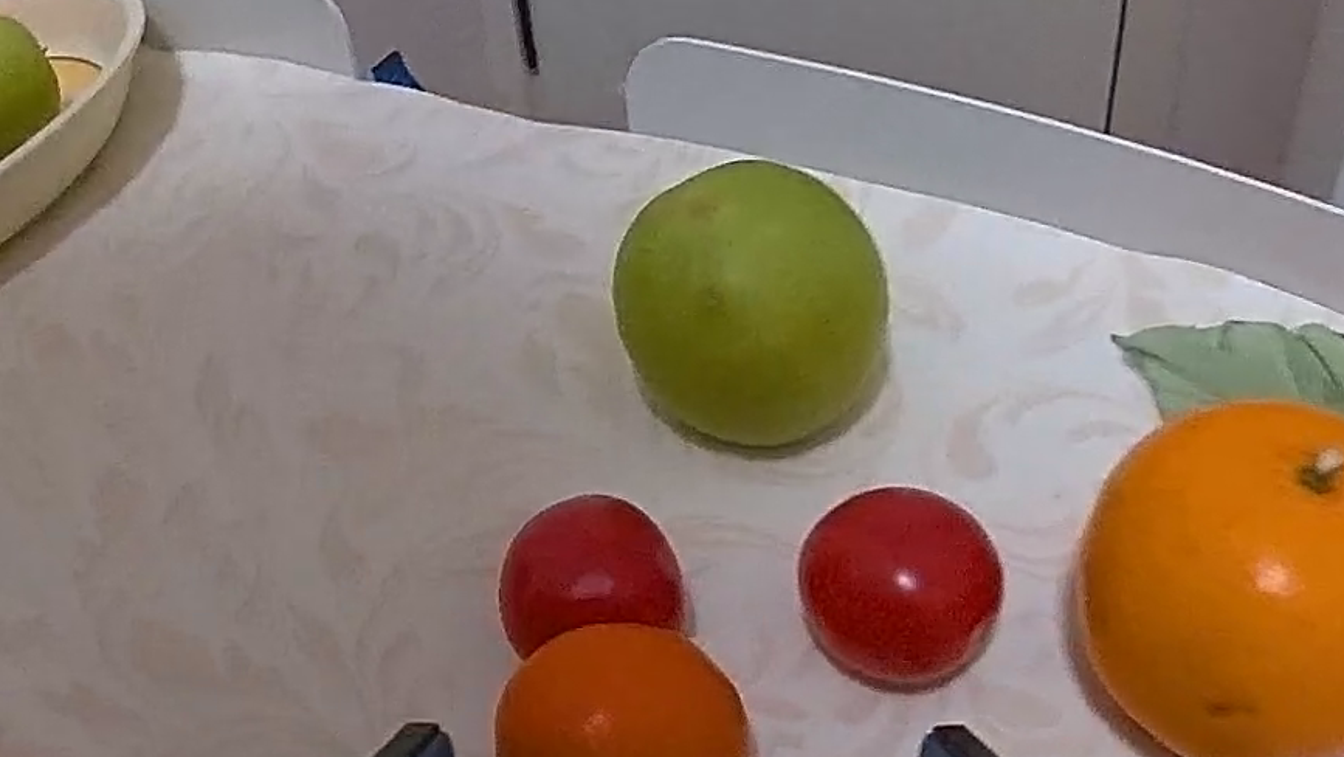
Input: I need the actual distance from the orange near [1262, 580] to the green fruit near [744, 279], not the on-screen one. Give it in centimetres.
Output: around 10.0 cm
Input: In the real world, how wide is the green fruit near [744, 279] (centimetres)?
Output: around 5.0 cm
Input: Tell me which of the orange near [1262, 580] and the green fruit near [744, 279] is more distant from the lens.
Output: the green fruit
